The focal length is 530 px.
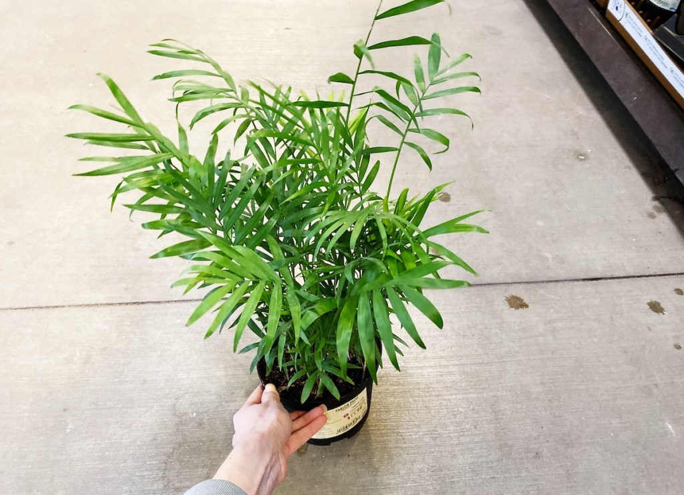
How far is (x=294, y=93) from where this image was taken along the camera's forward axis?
205 centimetres

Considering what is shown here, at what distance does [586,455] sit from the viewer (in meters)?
1.18

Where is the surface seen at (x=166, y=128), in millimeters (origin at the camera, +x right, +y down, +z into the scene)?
(-630, -427, 1900)

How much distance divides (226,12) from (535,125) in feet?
4.91

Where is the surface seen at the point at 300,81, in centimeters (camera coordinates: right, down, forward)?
(-17, -66, 209)

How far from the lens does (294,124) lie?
2.55 ft

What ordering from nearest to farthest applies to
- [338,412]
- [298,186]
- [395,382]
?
[298,186] < [338,412] < [395,382]

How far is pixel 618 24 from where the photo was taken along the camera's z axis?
195 centimetres

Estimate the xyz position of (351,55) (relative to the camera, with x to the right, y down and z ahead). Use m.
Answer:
(0.04, -0.81, 2.22)

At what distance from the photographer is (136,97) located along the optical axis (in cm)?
203

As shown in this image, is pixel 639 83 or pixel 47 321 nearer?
pixel 47 321

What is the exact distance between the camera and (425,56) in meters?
2.23

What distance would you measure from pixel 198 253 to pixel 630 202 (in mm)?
1493

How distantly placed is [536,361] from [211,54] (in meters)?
1.76

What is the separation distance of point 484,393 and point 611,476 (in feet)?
1.02

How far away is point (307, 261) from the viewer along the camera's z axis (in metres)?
0.91

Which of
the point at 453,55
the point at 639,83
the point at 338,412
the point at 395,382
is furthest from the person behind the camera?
the point at 453,55

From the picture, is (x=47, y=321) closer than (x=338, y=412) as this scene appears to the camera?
No

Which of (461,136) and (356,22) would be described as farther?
(356,22)

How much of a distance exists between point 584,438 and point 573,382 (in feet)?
0.45

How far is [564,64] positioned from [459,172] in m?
0.85

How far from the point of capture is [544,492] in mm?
1133

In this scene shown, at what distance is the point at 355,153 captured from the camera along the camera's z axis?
78 centimetres
